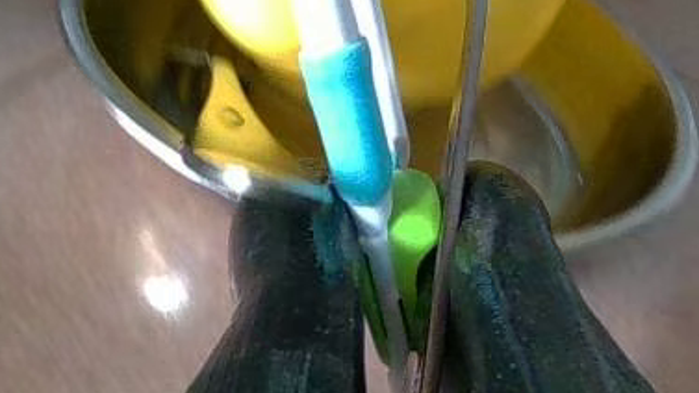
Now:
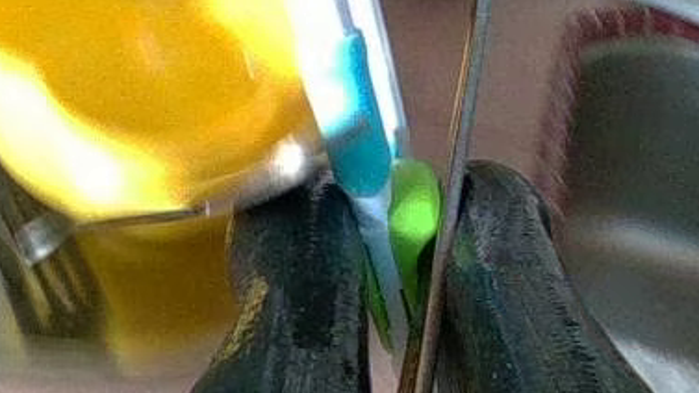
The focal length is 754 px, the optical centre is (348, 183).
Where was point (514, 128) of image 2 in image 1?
out of view
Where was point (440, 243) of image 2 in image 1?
on the gripper
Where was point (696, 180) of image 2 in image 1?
out of view
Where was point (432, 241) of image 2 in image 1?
on the gripper
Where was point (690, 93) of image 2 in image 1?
out of view
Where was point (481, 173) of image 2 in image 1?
on the gripper
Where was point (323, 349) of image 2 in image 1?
on the gripper
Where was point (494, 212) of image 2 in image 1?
on the gripper
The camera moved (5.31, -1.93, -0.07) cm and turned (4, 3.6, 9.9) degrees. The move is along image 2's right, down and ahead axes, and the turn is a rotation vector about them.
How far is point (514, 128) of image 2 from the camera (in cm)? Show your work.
In image 1: out of view, so can't triangulate
Depth: about 30.3 cm
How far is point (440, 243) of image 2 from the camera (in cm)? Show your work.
In image 1: it moves with the camera, so can't triangulate
Depth: about 8.3 cm
